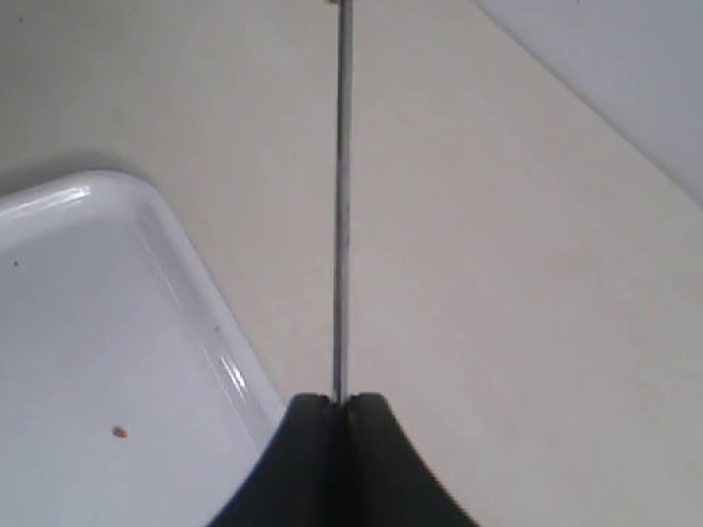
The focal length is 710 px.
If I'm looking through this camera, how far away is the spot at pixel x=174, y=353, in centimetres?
Somewhere near 27.5cm.
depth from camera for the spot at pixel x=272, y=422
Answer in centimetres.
25.8cm from the camera.
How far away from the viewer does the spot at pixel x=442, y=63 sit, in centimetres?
About 39.2cm from the camera.
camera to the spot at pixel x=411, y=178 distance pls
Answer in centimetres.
I'd estimate 34.2cm.
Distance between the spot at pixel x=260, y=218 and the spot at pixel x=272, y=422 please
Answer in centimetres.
They're about 10.0cm apart.
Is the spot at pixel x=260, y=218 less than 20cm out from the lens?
No.
